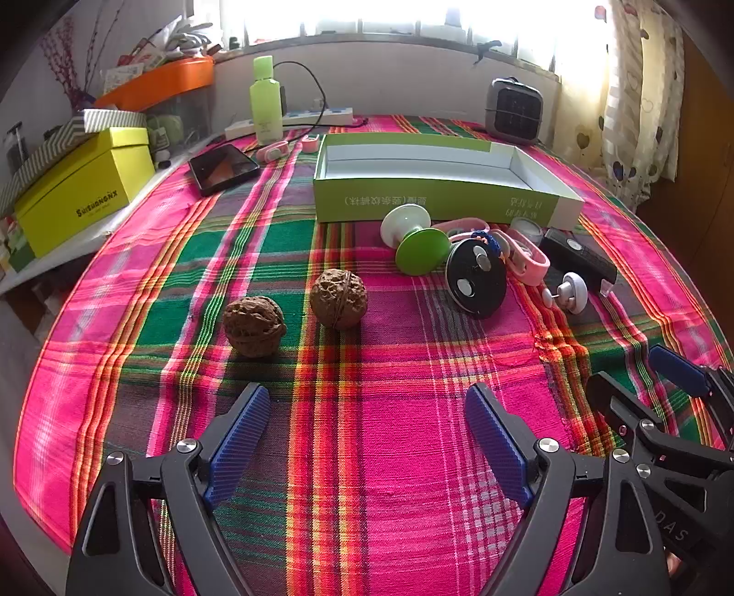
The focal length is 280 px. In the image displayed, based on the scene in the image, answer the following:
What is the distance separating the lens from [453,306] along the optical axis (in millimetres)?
152

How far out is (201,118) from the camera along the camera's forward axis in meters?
0.46

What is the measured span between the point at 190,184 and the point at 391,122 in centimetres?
39.2

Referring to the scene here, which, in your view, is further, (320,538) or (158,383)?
(158,383)

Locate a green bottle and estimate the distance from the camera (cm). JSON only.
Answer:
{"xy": [266, 101], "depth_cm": 32.2}

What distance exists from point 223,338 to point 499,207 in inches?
8.52

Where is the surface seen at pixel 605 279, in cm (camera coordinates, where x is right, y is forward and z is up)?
(16.8, 14.5, 2.3)

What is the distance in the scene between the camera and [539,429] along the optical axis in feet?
0.34

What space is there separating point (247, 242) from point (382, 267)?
0.340 ft

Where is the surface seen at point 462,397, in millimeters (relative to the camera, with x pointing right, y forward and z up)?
(43, 117, -38)

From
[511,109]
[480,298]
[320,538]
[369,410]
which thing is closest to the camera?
[320,538]

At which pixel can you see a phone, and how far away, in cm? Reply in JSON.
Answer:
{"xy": [224, 168], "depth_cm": 28.2}

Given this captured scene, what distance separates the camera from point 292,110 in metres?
0.55

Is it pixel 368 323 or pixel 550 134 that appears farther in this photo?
pixel 550 134

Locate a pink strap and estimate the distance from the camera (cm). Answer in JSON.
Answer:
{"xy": [528, 259], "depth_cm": 15.4}

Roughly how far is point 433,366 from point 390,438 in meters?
0.04

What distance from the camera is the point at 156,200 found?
0.27 metres

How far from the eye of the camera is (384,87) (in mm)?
531

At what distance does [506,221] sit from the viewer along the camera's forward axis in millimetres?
208

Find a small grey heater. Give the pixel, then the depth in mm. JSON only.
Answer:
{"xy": [514, 110], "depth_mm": 384}

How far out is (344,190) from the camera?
0.609ft
